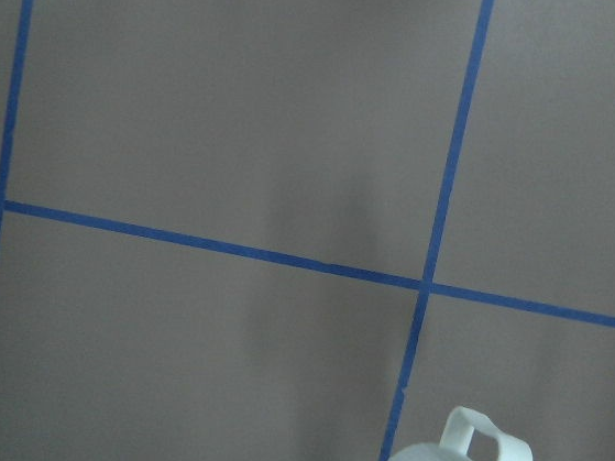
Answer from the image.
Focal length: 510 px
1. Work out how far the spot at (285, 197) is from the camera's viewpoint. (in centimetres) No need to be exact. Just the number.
46
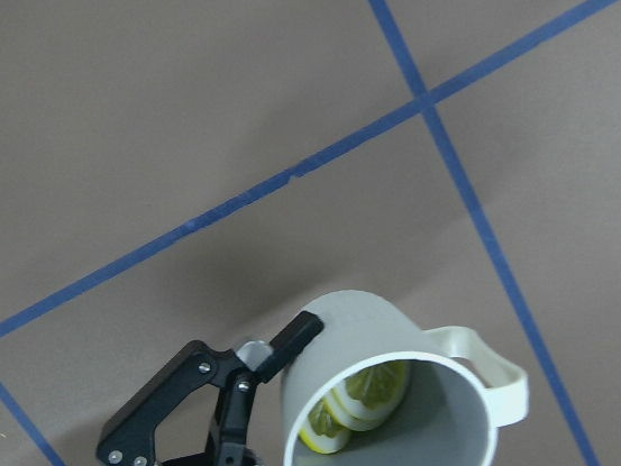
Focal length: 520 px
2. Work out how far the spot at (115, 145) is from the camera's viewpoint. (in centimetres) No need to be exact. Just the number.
37
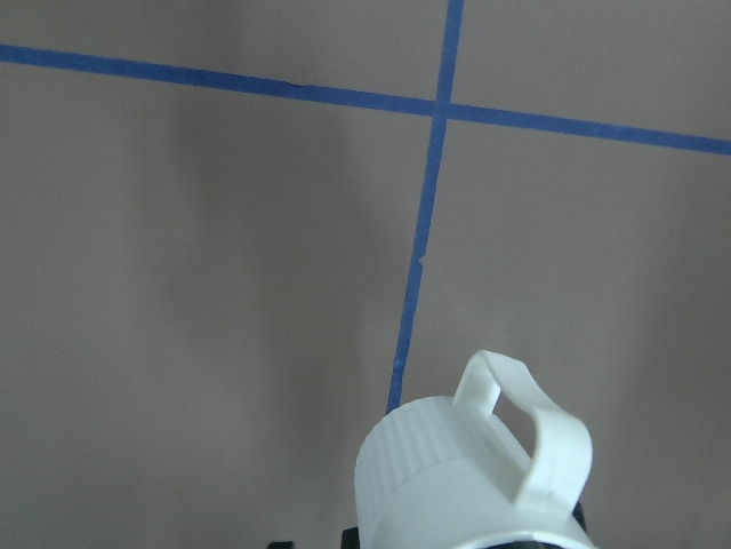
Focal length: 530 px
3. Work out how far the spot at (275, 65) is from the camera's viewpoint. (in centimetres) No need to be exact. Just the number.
33
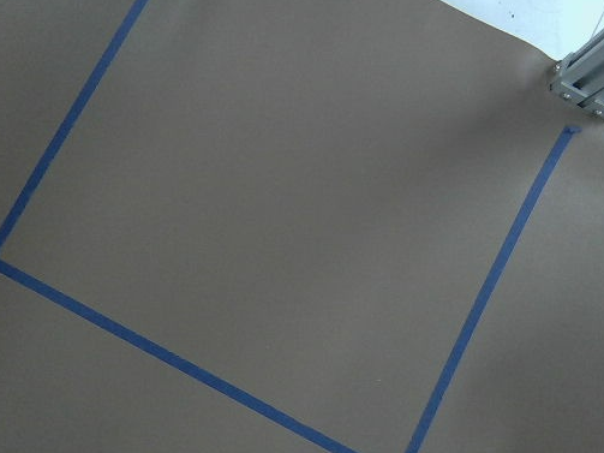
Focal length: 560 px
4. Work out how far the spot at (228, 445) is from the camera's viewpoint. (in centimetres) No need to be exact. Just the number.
48
